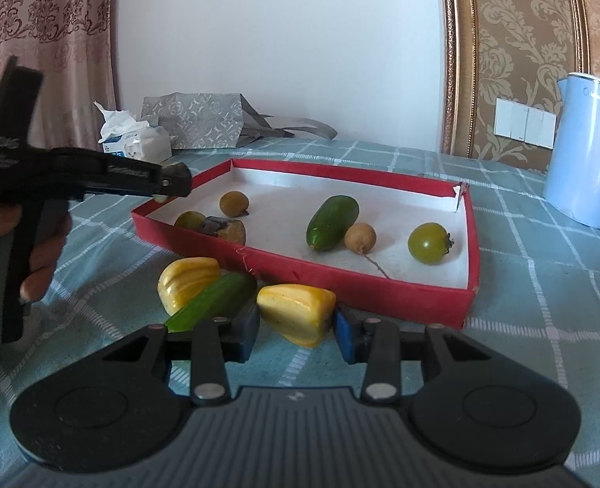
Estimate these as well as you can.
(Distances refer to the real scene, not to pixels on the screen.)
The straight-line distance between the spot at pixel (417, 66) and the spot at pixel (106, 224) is 76 cm.
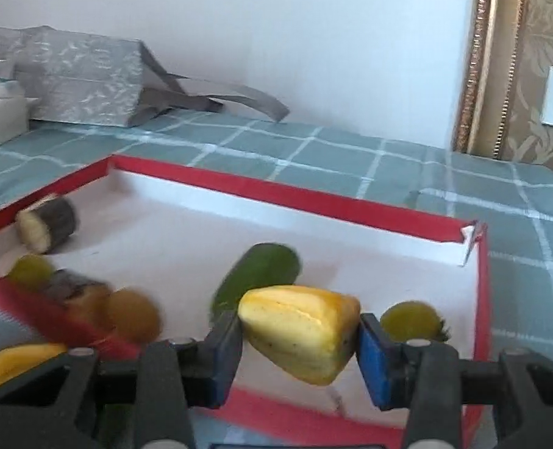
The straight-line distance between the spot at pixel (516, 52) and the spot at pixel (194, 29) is 57 cm.
